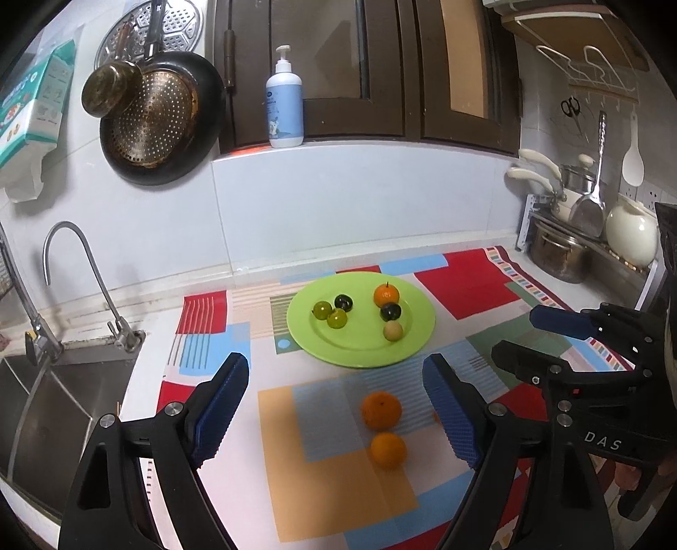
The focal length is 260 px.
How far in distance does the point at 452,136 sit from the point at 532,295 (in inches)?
15.57

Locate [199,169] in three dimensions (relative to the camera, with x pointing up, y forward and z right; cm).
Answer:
(18.8, 34.5, -21.7)

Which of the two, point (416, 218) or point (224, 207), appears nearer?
point (224, 207)

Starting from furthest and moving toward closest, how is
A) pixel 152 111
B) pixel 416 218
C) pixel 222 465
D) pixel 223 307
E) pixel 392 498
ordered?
1. pixel 416 218
2. pixel 223 307
3. pixel 152 111
4. pixel 222 465
5. pixel 392 498

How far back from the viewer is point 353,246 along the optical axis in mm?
494

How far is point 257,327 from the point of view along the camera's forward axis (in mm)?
386

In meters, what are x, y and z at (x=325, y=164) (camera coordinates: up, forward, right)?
(0.205, 0.399, -0.017)

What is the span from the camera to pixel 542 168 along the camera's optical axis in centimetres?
48.3

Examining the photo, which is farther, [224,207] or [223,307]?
[223,307]

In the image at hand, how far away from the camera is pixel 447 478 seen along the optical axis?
0.598 feet

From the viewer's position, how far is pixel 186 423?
0.065m

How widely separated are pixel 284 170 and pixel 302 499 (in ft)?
1.445

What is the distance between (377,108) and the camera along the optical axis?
16.64 inches

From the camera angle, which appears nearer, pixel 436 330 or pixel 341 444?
pixel 341 444

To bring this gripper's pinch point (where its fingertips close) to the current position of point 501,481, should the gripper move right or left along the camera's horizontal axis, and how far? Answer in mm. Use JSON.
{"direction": "right", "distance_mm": 41}

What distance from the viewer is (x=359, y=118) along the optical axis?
0.427m

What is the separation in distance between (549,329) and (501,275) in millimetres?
404

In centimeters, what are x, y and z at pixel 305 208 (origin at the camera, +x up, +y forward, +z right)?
(13.5, 43.3, -5.1)

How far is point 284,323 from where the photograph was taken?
39.3cm

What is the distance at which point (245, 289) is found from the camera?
448 millimetres

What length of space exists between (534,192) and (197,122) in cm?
80.4

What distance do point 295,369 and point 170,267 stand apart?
1.020 ft

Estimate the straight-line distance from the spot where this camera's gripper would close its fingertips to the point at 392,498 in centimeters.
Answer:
17.0

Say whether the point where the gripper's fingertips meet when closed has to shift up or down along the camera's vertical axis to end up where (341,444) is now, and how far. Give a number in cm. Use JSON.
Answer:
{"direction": "down", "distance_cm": 12.4}

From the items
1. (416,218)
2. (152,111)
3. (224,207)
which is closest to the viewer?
(152,111)

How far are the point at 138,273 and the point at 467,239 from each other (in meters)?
0.711

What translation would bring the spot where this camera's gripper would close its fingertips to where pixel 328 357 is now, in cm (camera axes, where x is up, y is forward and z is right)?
(-5.1, 18.1, -0.8)
